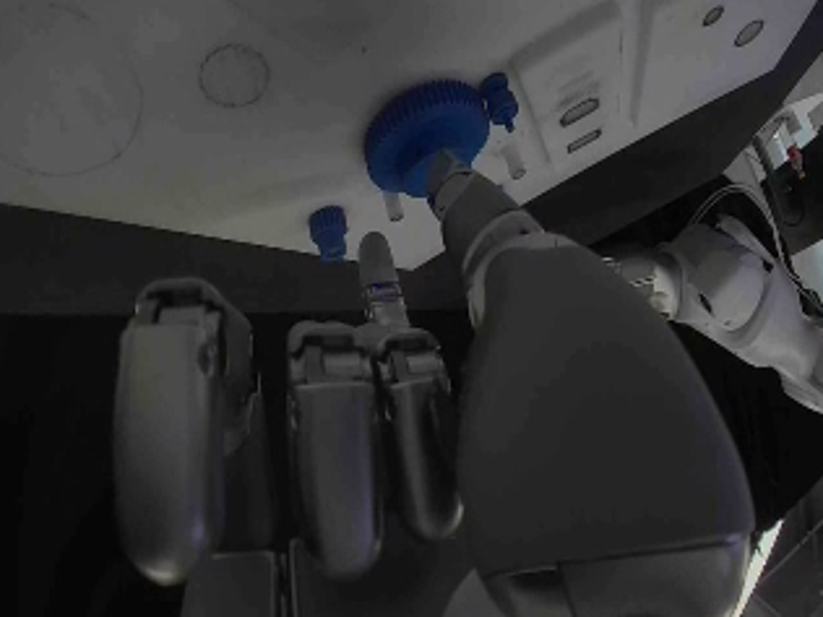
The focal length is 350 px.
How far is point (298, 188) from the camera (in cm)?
15.6
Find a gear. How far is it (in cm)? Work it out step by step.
Location: (431, 134)
Endpoints: (373, 175), (478, 95)
Size in the image = √((478 − 373)² + (175 − 95)²) = 132 px
Physical size ≈ 5.4 cm
Depth = focal length × physical size / size in the image = 350 × 5.4 / 132 = 14.3 cm
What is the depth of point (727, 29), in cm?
14.4
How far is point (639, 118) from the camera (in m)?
0.22
